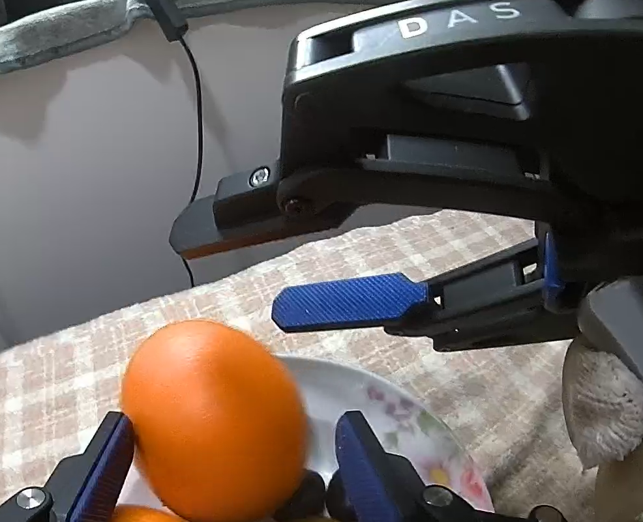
Which is the closer of the two, the surface at (130, 156) or the white floral plate at (407, 423)? -> the white floral plate at (407, 423)
What's the range from the camera to the surface at (105, 343)? Use centimetres. -> 21.8 centimeters
Measured from the camera, is the surface at (122, 206) farther than the surface at (359, 197)? Return a boolean. -> true
Depth reading at the surface at (373, 144)? Use centimetres. -> 8.2 centimeters
